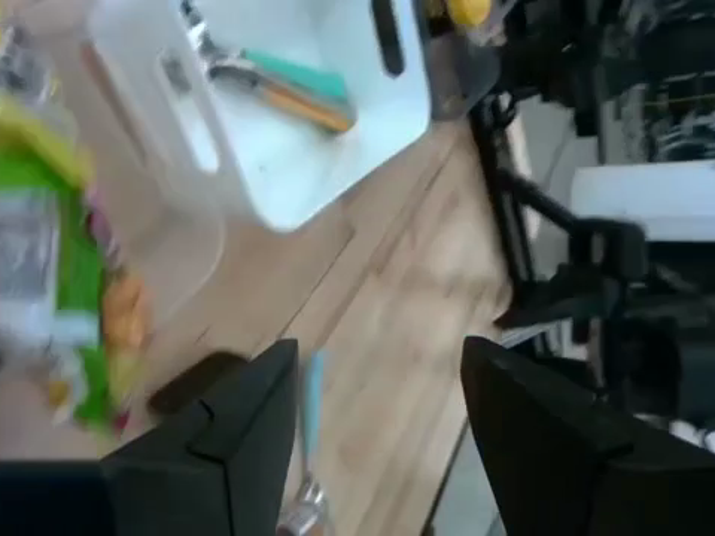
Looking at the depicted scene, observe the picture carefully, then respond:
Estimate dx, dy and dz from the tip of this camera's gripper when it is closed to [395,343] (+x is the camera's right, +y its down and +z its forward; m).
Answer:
(0.032, 0.057, 0.387)

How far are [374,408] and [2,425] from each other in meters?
0.321

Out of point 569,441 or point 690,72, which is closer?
point 569,441

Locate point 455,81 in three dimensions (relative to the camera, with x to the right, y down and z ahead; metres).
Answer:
(0.083, -0.160, 0.417)

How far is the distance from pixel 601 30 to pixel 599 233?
26.5cm

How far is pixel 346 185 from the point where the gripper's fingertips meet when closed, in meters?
0.186

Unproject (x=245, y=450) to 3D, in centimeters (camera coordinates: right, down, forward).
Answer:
(-1.5, 2.5, 6.5)

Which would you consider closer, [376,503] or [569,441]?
[569,441]

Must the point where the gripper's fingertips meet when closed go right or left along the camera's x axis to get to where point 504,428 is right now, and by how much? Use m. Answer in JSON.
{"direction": "right", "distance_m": 0.020}

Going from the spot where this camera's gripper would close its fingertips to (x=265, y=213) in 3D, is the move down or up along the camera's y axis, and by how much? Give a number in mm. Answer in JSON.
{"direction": "up", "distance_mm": 46}

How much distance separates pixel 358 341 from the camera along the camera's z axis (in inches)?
17.33

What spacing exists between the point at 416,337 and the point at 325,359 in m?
0.159

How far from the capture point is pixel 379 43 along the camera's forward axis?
35.1 cm

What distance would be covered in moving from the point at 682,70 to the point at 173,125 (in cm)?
50.1

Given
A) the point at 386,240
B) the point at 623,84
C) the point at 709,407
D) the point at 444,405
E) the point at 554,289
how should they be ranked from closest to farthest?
the point at 709,407, the point at 554,289, the point at 386,240, the point at 623,84, the point at 444,405

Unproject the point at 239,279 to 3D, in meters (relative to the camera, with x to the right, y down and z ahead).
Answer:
(-0.080, 0.008, 0.322)

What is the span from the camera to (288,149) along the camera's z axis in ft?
1.136

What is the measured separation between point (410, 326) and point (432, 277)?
0.070 meters

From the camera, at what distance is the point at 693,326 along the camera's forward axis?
338mm

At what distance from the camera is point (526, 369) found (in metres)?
0.088

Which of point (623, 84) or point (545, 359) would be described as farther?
point (545, 359)

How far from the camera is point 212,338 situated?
30.6cm

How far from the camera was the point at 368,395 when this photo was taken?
459 millimetres

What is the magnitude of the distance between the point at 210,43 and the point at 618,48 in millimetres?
427

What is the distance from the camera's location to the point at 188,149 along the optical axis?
9.14 inches

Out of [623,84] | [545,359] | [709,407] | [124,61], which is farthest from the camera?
[545,359]

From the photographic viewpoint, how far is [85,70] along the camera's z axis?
23.3cm
